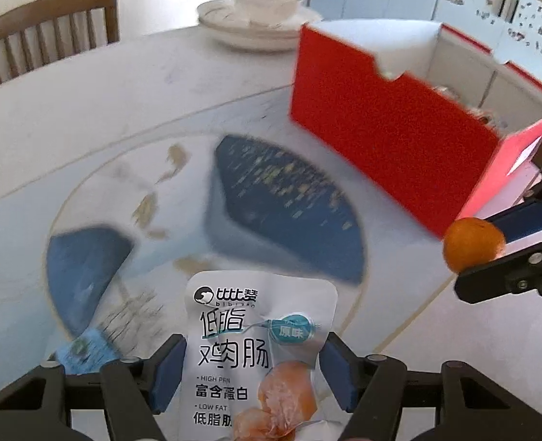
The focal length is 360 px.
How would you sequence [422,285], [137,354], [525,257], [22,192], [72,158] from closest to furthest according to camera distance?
[525,257], [137,354], [422,285], [22,192], [72,158]

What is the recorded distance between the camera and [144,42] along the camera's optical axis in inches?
20.29

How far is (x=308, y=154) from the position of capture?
33.9 centimetres

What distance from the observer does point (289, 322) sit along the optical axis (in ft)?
0.470

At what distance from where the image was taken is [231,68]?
45.7cm

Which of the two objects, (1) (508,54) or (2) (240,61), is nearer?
(2) (240,61)

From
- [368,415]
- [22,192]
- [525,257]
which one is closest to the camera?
[368,415]

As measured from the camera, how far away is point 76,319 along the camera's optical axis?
0.671 feet

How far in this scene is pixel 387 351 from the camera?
0.213m

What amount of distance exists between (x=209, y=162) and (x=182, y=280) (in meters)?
0.124

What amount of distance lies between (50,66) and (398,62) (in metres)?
0.515

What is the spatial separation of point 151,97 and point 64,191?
168mm

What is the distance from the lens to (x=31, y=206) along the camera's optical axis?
266 millimetres

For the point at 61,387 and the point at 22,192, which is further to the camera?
the point at 22,192

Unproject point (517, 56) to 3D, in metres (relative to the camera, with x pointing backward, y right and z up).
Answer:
(-1.398, 1.266, 0.872)

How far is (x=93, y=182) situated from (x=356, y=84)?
24.2cm

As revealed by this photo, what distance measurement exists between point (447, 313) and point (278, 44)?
40.8 cm

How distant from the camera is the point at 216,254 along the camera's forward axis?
251mm

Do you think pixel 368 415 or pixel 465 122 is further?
pixel 465 122

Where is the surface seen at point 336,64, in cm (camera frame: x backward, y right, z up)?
(-29.4, 5.8, 13.8)

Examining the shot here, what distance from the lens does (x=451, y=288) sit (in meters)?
0.250

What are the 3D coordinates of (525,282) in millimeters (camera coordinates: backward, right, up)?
(-127, 111, -23)

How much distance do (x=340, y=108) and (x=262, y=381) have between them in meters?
0.256
